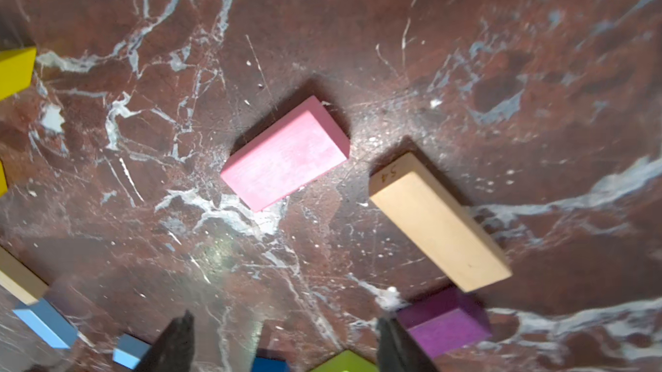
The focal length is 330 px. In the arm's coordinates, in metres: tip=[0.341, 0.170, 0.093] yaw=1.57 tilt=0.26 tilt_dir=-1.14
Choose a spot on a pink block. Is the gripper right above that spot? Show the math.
Pink block: pixel (304, 144)
Going straight down, the gripper lands at: (324, 169)
Gap right in the image: about -0.010 m
Gap up in the image: about 0.012 m
Image right, in the arm's axes = (cos(yaw), sin(yaw)) = (cos(1.57), sin(1.57)) = (0.001, 1.000)
Image up, in the arm's axes = (-sin(yaw), cos(yaw)) = (-1.000, 0.001)
Move = gap right * image right + gap up * image up = -0.010 * (0.001, 1.000) + 0.012 * (-1.000, 0.001) = (-0.012, -0.010) m
Goal = tip + move = (0.341, 0.170) + (-0.012, -0.010) = (0.329, 0.160) m
Length of the move = sqrt((-0.012)^2 + (-0.010)^2) = 0.016 m
Lined up (within 0.02 m)? 0.016 < 0.02, so yes
